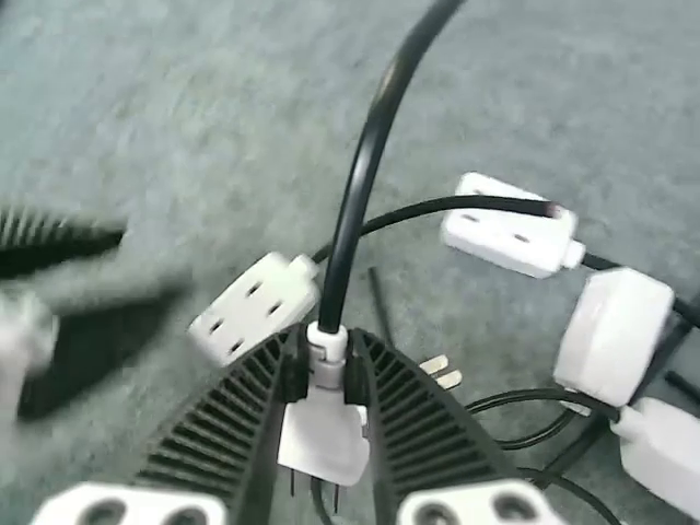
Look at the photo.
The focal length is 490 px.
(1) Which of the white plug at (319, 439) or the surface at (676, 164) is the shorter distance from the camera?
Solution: white plug at (319, 439)
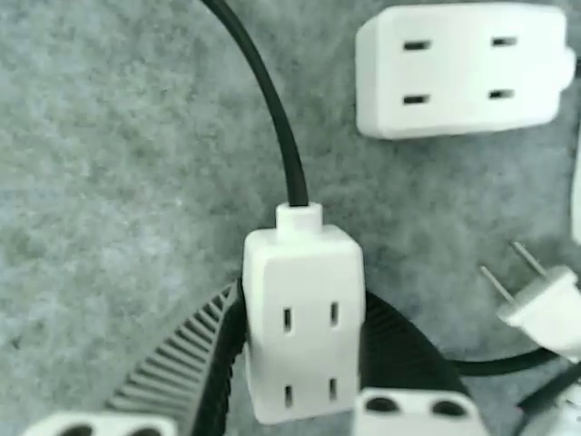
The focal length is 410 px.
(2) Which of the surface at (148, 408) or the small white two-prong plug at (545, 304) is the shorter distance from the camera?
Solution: surface at (148, 408)
